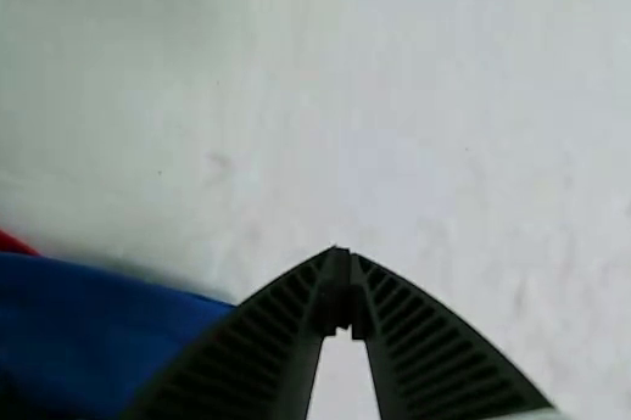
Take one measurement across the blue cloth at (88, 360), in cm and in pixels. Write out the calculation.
Physical span ≈ 5.6 cm
Edges: (74, 416), (111, 273)
Span in the image = sqrt((111 - 74)^2 + (416 - 273)^2) = 148 px
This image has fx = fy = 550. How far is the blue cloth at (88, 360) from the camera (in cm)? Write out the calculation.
Distance from the camera = focal length * physical span / span in the image = 550 * 5.6 / 148 = 20.8 cm
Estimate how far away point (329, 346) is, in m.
0.222
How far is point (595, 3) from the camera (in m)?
0.188
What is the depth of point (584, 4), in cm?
18.8
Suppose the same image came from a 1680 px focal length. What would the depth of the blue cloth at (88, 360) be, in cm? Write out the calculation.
Distance from the camera = focal length * physical span / span in the image = 1680 * 5.6 / 148 = 63.6 cm
